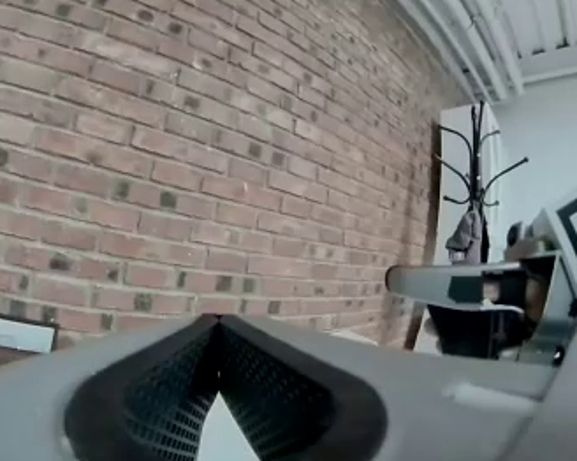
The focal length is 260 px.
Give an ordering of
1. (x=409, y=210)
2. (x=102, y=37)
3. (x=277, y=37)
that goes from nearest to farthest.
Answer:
(x=102, y=37), (x=277, y=37), (x=409, y=210)

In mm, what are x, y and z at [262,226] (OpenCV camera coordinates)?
(-66, -11, 711)

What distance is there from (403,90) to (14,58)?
148.9 centimetres

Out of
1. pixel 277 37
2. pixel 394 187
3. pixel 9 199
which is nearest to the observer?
pixel 9 199

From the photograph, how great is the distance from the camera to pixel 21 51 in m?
0.272

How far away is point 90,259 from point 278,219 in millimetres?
484

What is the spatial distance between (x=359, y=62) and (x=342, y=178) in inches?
19.59

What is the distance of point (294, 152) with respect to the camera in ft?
2.487

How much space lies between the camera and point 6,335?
0.292m

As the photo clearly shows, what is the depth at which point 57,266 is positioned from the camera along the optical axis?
1.294 ft

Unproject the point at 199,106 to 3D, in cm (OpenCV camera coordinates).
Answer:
(-19.9, -29.0, 55.0)

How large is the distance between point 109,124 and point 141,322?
17.42 inches

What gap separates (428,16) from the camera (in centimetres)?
133.9

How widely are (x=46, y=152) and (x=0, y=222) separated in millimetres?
166

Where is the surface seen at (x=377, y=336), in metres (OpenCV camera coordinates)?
(0.404, 0.474, 1.200)

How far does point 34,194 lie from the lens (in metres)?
0.348

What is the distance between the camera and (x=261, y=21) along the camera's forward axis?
0.636m

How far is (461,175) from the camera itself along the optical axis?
4.152ft

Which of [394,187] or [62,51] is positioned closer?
[62,51]

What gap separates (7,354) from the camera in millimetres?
260

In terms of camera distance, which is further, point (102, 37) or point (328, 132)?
point (328, 132)

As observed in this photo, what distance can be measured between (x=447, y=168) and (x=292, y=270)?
1.078 m

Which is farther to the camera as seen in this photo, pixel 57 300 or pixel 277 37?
pixel 277 37
